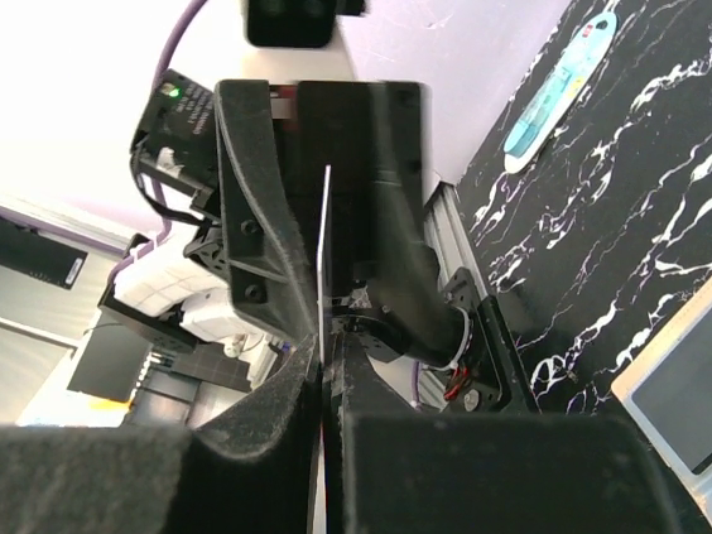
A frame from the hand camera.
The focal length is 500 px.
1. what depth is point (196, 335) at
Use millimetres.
It's 549 millimetres away.
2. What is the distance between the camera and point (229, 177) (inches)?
8.3 inches.
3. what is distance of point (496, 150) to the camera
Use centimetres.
Looks like 60.2 centimetres.
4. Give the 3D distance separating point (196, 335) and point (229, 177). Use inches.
My estimate is 14.9 inches.
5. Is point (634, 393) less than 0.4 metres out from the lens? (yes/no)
yes
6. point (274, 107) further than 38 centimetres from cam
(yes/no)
no
